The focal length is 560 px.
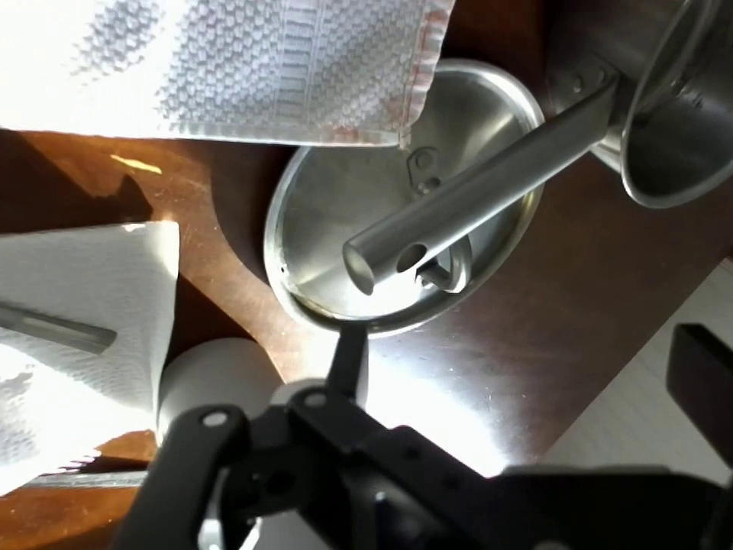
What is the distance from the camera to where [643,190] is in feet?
0.976

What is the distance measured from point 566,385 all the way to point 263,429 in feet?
1.985

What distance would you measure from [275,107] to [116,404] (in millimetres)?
195

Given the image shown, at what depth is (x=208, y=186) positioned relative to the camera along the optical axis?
0.897 ft

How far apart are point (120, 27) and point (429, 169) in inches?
6.43

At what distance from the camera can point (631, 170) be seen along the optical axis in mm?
306

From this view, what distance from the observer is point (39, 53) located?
0.205m

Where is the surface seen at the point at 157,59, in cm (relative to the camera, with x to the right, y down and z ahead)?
(-7.8, -8.2, 22.0)

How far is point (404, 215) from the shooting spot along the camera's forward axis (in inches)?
8.01

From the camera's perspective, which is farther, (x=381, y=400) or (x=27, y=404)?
(x=381, y=400)

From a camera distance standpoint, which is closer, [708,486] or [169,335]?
[708,486]

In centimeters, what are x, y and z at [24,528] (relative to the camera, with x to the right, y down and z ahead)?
(-20.8, 15.6, 36.3)

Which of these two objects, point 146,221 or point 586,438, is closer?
point 146,221

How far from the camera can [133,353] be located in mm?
314

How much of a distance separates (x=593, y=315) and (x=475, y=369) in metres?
0.152

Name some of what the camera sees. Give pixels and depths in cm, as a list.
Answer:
- white napkin [192, 72]: 23.0 cm
- worktop [580, 291]: 51.7 cm
- pot lid [333, 202]: 30.7 cm

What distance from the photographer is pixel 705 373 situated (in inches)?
5.24

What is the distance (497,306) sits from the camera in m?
0.465
